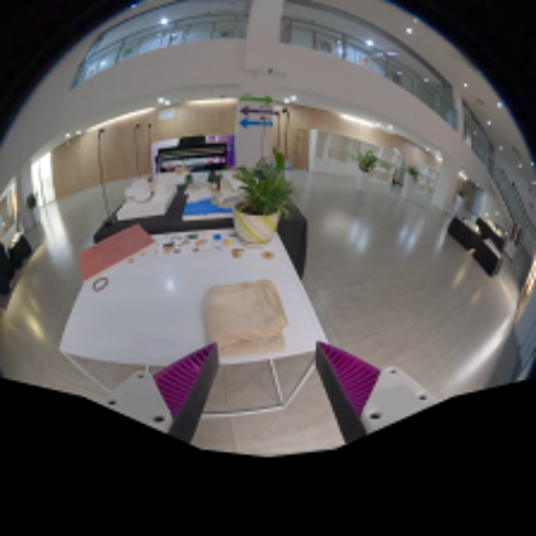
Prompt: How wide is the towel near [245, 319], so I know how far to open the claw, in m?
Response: 0.189 meters.

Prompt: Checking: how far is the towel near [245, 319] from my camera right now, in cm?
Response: 49.1 centimeters.

